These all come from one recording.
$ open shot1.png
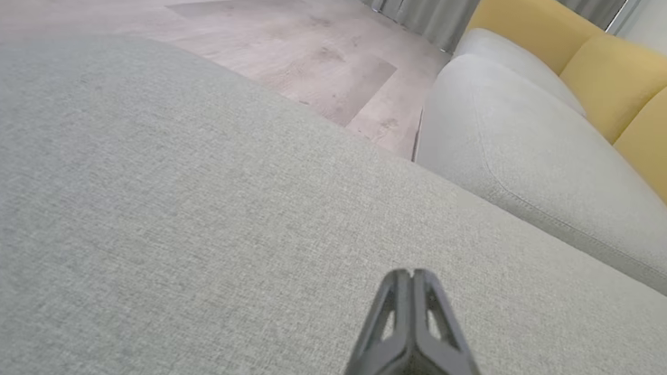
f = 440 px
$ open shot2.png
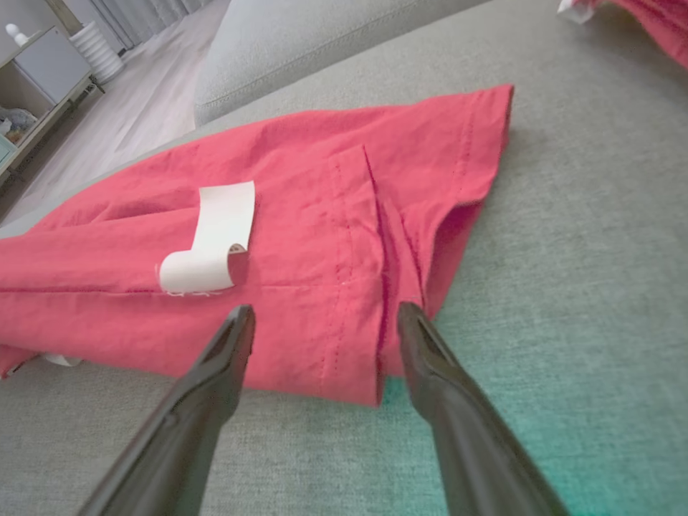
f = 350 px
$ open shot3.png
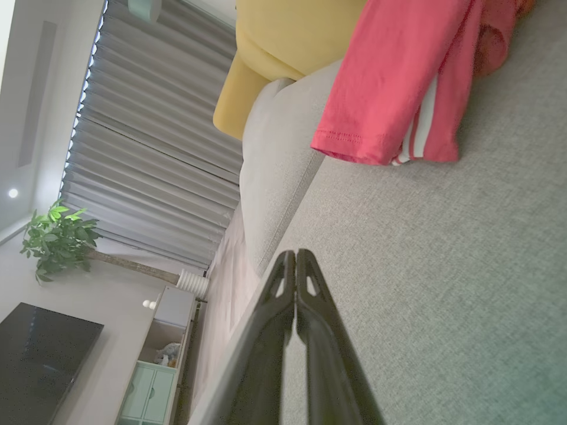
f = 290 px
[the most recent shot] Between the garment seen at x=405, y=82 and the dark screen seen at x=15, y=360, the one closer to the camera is the garment.
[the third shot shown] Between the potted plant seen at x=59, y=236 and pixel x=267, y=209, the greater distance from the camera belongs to the potted plant seen at x=59, y=236.
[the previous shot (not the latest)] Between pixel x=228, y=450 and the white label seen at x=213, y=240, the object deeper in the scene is the white label seen at x=213, y=240.
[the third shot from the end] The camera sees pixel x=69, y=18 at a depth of 1.27m.
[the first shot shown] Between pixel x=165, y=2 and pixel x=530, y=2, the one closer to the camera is pixel x=165, y=2.
